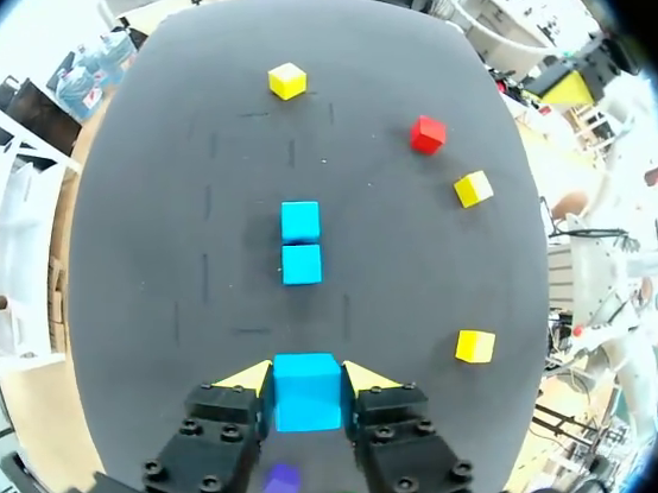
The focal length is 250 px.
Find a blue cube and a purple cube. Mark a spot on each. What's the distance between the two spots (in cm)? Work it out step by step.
Blue cube: at (299, 216), depth: about 20.2 cm
Purple cube: at (284, 481), depth: about 18.2 cm
Offset in the image plane: about 25.5 cm
Depth offset = 20.2 - 18.2 = 2.0 cm
Straight-line distance = sqrt(offset in the image plane^2 + depth offset^2) = sqrt(25.5^2 + 2.0^2) = 25.6 cm
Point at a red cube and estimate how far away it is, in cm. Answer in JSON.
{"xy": [429, 133], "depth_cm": 21.6}
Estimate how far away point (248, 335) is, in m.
0.222
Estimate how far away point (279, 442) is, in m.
0.213
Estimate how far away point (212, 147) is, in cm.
23.5
